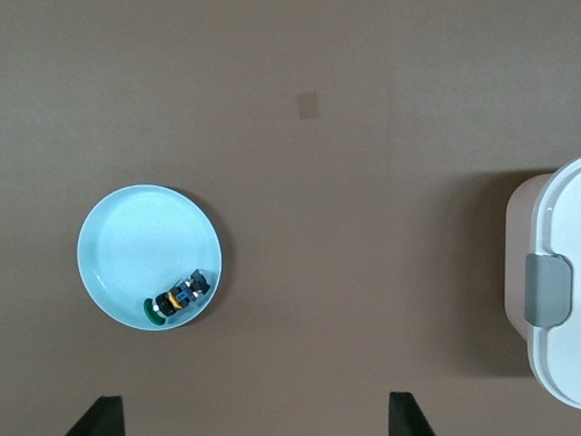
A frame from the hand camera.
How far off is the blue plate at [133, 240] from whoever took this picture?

Around 56.9 centimeters.

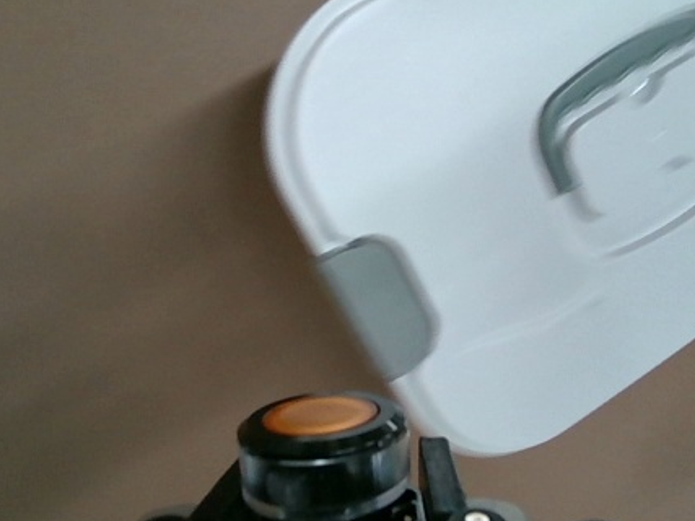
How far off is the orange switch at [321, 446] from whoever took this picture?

Around 12.4 centimeters.

